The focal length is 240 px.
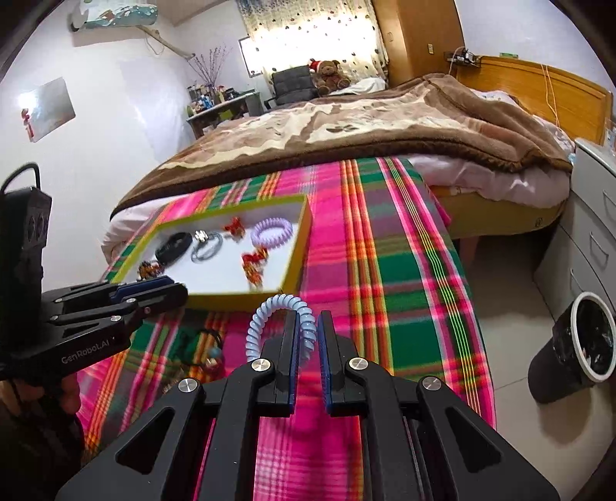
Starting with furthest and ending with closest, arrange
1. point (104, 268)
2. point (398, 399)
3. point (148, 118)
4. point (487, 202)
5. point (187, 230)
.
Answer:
point (148, 118), point (104, 268), point (487, 202), point (187, 230), point (398, 399)

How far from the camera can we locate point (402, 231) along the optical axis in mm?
243

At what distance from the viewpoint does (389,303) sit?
188 millimetres

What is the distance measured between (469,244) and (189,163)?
42.61 inches

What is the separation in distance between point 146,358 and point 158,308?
11.6cm

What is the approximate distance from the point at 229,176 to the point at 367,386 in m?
0.626

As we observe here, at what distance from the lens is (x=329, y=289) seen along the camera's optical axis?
0.701ft

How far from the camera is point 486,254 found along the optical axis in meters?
0.733

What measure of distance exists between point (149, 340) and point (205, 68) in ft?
9.816

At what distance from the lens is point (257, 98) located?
211.3 cm

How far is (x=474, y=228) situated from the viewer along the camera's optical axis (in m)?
0.536

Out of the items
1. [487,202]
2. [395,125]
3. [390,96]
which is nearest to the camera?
[487,202]

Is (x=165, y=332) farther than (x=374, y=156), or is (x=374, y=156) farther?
(x=374, y=156)

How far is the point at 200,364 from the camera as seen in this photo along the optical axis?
184 mm

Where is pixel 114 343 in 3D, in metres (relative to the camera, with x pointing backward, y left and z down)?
(-0.088, 0.101, 0.044)

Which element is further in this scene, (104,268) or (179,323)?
(104,268)

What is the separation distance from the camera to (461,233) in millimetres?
553

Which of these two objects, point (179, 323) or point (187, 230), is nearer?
point (179, 323)

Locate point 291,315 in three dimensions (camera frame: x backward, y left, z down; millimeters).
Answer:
(-115, 7, 28)

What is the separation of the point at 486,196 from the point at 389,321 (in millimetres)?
536

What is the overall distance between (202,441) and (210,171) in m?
0.692

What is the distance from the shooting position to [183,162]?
85.4cm

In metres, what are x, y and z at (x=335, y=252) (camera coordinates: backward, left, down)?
(-0.246, -0.030, -0.006)
